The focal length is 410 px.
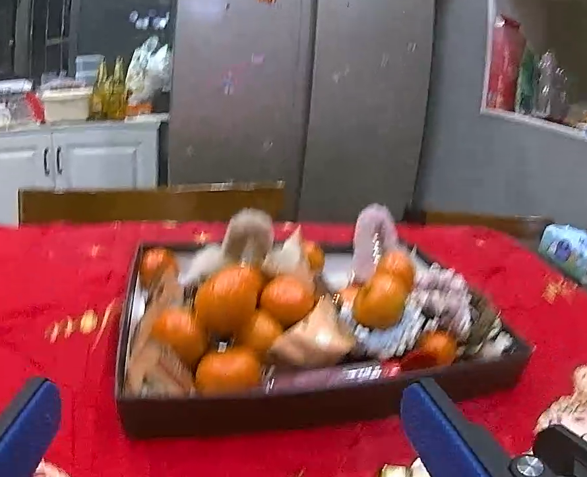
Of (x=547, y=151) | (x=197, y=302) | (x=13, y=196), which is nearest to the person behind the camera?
(x=197, y=302)

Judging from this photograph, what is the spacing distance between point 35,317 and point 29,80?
1.914m

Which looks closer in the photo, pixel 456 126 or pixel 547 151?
pixel 547 151

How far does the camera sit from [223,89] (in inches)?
45.41

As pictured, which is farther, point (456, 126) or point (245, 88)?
point (456, 126)

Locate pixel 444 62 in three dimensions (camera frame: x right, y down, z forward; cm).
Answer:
(57.4, -64.4, 131.7)

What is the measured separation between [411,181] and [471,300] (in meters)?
1.230

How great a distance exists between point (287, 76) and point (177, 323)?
111.8cm

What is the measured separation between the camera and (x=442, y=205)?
1.406 meters

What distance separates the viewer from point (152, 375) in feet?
0.655

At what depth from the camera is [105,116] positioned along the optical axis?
4.873 feet

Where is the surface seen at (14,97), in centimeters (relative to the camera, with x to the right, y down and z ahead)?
(-121.6, -66.2, 141.3)

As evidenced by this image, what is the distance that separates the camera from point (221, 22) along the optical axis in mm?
1072

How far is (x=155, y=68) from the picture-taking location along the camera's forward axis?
1517 millimetres

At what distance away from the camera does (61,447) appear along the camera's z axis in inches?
6.62

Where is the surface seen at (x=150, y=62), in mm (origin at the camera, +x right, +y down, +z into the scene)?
(-572, -748, 1505)

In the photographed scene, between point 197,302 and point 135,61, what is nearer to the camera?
point 197,302

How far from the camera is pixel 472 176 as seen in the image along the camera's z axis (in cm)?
126.3

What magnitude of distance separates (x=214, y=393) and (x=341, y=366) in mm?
83

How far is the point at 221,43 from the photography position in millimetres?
1098

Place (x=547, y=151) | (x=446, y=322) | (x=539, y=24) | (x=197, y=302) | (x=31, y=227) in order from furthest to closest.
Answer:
1. (x=539, y=24)
2. (x=547, y=151)
3. (x=31, y=227)
4. (x=446, y=322)
5. (x=197, y=302)

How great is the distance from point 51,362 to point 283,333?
15.9cm

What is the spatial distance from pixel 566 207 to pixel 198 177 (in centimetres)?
108.9
